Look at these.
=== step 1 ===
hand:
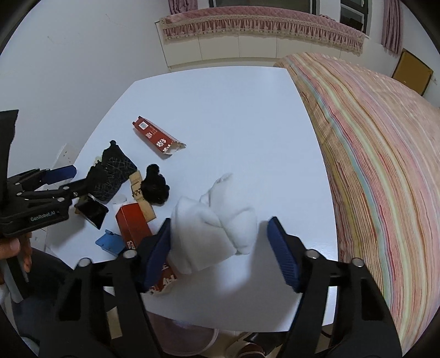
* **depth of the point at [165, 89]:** 10.4in
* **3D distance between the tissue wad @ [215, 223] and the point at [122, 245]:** 3.3in
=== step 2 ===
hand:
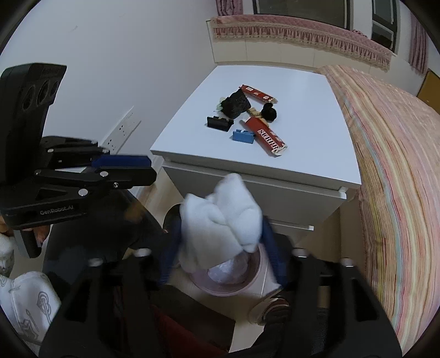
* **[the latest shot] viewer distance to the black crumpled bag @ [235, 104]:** 10.6in
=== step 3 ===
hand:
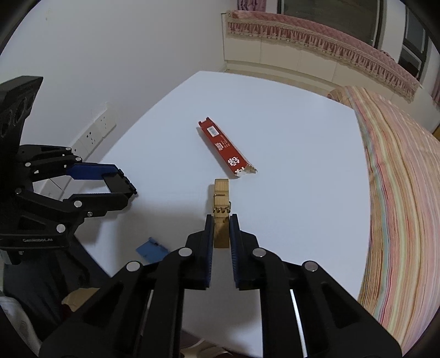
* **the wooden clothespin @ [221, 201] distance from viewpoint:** 5.2in
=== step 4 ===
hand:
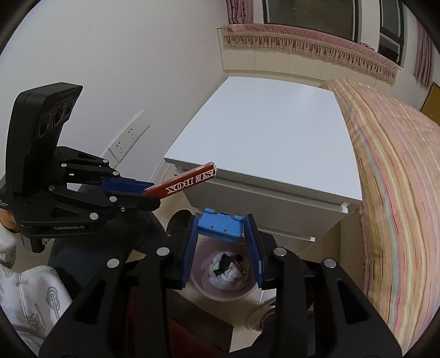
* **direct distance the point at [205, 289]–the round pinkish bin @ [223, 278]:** 4.3in
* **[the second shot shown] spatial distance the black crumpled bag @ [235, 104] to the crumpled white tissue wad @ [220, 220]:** 8.9in
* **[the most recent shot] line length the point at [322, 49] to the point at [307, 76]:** 14.3in
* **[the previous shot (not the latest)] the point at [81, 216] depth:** 3.7in
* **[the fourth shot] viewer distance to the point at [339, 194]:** 8.1in
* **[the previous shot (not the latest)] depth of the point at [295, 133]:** 7.9in
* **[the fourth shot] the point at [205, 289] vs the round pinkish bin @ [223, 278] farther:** the round pinkish bin @ [223, 278]
